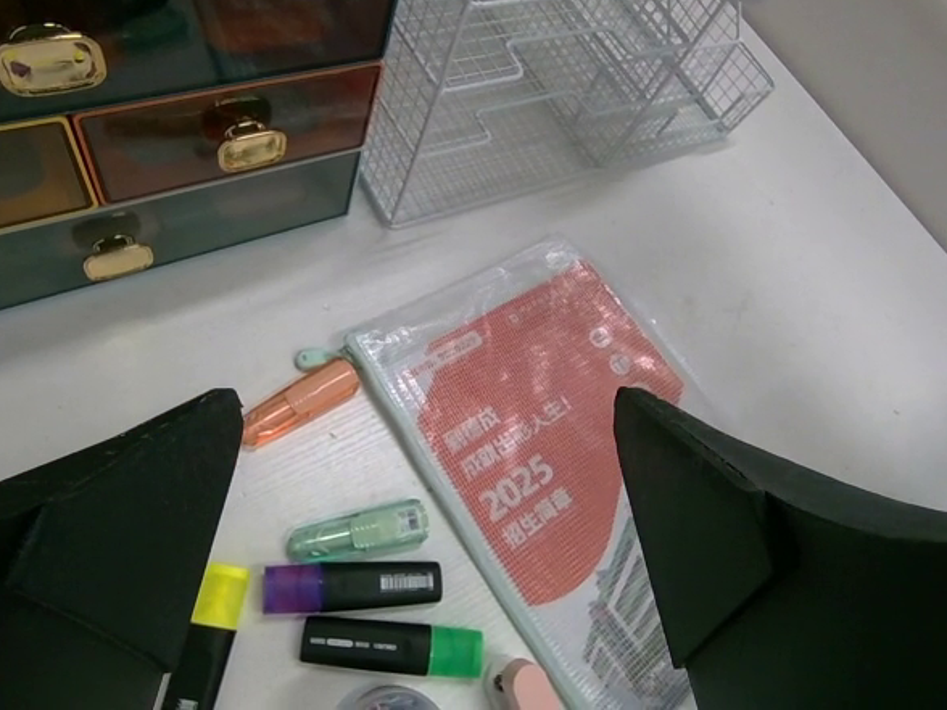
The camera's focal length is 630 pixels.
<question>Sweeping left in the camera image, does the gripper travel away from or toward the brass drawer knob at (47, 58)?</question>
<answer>Toward.</answer>
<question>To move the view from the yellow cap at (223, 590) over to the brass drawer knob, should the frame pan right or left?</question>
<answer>Left.</answer>
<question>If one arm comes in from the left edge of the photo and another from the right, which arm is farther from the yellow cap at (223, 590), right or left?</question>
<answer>Right.</answer>
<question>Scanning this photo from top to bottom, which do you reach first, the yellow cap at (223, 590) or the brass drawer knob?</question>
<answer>The brass drawer knob.</answer>
